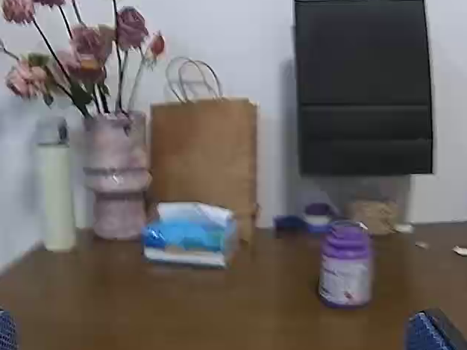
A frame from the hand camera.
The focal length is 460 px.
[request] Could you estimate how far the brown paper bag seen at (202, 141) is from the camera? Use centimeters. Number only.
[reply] 87
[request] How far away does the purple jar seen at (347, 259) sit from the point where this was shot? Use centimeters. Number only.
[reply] 53
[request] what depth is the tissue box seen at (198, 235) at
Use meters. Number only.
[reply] 0.71
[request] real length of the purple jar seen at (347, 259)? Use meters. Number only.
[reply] 0.11
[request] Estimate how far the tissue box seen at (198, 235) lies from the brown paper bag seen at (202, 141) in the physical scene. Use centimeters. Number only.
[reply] 22
